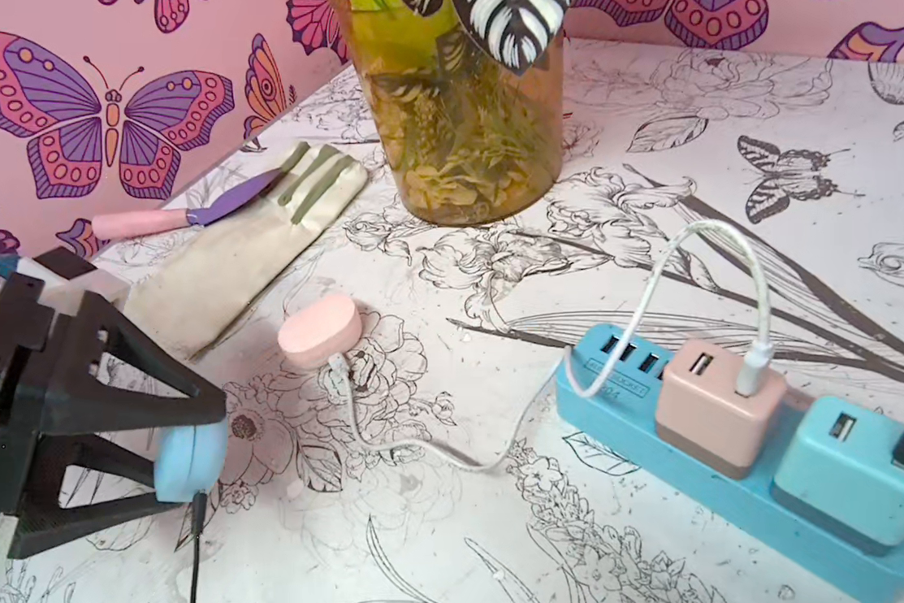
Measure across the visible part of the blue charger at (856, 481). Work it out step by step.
Physical span ≈ 4.0 cm
Edges: (836, 521), (890, 419)
Span in the image = √((890 - 836)² + (521 - 419)²) = 115 px
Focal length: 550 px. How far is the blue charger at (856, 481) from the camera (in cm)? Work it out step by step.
Distance = focal length × physical span / span in the image = 550 × 4.0 / 115 = 19.1 cm
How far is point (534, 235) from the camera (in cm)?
41.9
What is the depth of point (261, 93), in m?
0.749
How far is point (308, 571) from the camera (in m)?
0.298
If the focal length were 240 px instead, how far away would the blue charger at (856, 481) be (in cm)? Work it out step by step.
Distance = focal length × physical span / span in the image = 240 × 4.0 / 115 = 8.3 cm
